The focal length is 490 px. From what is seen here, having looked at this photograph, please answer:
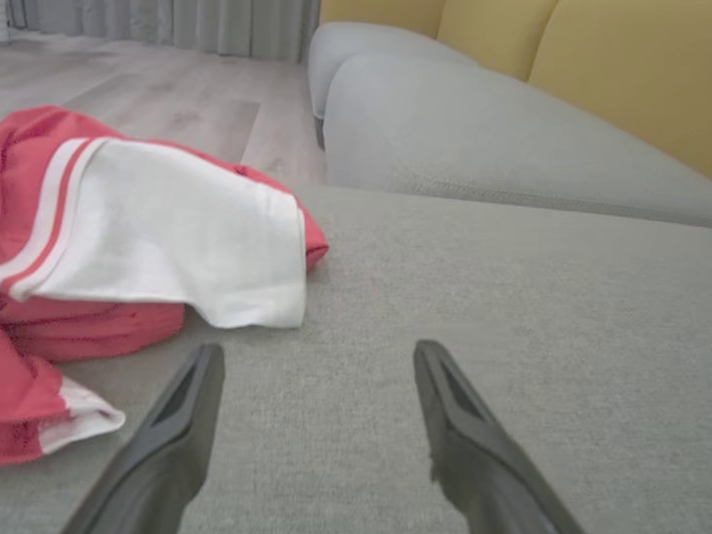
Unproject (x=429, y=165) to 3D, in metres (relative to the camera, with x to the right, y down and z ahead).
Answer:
(0.095, -0.129, 0.659)

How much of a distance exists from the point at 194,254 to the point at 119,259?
0.036 meters

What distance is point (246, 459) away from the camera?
166 millimetres

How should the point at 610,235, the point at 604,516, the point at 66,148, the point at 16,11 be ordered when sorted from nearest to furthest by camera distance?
the point at 604,516
the point at 66,148
the point at 610,235
the point at 16,11

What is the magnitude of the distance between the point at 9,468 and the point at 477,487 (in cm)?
15.6

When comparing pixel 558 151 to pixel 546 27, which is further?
pixel 546 27

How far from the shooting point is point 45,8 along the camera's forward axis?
3.218 m

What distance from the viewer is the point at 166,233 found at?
21.3 centimetres

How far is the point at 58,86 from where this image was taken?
206.9cm

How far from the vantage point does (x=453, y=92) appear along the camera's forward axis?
103.5cm

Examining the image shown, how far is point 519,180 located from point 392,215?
1.115ft

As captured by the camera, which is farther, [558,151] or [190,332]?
[558,151]

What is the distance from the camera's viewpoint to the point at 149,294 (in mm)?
185

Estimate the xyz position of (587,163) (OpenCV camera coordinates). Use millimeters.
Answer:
(321, -142, 721)

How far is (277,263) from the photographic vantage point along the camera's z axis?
223 mm

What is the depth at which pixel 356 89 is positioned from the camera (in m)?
1.178

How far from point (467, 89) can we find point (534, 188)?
50.9cm

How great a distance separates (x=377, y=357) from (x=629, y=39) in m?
1.267

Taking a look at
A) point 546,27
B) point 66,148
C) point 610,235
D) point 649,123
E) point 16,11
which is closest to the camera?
point 66,148

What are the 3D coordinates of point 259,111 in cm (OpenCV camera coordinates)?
(-42.3, -67.8, 218.1)

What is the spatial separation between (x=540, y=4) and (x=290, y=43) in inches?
88.82

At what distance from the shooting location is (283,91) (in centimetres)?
263.3

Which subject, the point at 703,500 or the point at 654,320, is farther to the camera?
the point at 654,320
